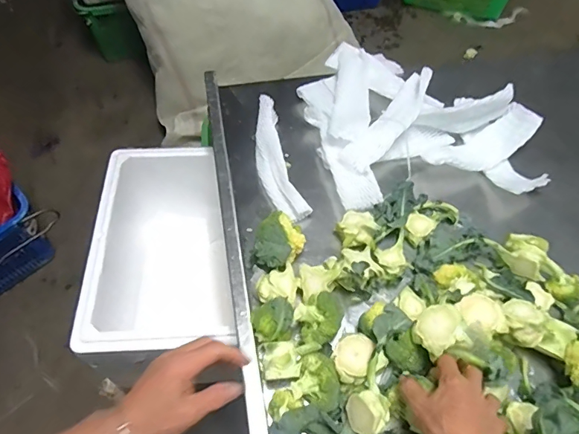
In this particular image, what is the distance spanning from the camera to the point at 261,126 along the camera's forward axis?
2.351ft

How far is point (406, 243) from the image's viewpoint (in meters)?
0.65

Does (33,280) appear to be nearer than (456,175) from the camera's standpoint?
No

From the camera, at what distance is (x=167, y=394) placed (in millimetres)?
382

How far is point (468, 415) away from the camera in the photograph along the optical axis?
0.41m

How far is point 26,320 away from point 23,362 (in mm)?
134

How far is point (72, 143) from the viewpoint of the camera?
1704mm

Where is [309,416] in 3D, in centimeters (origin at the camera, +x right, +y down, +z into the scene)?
(2.3, 22.6, 47.9)

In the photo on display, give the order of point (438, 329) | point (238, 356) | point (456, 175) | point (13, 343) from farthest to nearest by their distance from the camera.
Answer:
point (13, 343)
point (456, 175)
point (438, 329)
point (238, 356)

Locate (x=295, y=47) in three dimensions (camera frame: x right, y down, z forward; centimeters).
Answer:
(2.2, -59.3, 148.7)

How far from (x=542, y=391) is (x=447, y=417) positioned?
18.2cm

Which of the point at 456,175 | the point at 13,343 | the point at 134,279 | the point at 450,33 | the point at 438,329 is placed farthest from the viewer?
the point at 450,33

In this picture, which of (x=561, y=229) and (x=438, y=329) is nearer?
(x=438, y=329)

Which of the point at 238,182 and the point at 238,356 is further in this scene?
the point at 238,182

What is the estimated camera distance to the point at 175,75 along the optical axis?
1.52 meters

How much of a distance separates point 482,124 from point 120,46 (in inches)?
63.68

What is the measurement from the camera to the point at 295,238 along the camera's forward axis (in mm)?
605

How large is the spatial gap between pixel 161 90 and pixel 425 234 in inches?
49.08

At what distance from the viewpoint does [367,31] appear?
2.12 meters

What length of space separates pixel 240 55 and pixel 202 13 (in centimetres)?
17.4

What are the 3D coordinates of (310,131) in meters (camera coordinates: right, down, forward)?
(0.039, -0.157, 0.781)

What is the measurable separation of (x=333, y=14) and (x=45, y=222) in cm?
122.3

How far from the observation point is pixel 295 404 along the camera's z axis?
494mm
